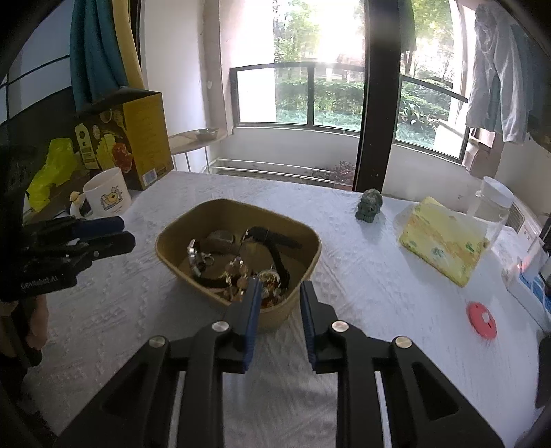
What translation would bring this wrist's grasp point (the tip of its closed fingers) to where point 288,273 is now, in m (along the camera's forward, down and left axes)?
(0.088, 0.008, -0.010)

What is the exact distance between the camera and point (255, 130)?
6.057 ft

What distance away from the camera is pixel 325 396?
0.427 feet

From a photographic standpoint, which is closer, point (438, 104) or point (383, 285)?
point (383, 285)

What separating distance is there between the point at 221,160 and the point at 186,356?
2.263m

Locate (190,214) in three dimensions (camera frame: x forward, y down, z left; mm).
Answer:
(245, -21, 109)

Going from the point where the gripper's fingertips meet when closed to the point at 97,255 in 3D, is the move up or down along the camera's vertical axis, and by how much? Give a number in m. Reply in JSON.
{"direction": "up", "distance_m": 0.018}

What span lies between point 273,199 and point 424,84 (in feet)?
6.080

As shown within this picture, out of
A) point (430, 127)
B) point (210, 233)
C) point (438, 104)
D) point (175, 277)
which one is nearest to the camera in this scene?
point (175, 277)

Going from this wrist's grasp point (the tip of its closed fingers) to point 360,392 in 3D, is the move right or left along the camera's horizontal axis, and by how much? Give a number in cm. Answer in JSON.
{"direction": "right", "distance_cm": 2.3}

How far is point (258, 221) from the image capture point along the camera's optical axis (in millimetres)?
248

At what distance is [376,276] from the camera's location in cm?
22.5

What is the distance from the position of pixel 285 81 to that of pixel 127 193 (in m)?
1.785

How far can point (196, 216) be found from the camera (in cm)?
25.4

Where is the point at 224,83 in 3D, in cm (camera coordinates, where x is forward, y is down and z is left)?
(158.4, -138.3, 50.6)

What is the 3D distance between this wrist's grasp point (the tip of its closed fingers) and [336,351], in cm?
6.4

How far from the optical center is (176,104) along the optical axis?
4.423 ft

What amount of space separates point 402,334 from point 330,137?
1.778 meters

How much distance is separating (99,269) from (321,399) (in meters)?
0.338

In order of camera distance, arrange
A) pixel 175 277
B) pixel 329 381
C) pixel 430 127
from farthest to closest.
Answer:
1. pixel 430 127
2. pixel 175 277
3. pixel 329 381

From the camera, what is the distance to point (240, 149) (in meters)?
2.021

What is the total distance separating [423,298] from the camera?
0.190 metres

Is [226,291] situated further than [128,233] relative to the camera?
Yes

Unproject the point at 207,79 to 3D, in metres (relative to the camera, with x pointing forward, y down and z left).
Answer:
(1.542, -1.441, 0.669)

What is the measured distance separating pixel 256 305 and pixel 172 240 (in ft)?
0.574

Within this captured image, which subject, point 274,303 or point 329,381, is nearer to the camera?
point 329,381

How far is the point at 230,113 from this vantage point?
5.976ft
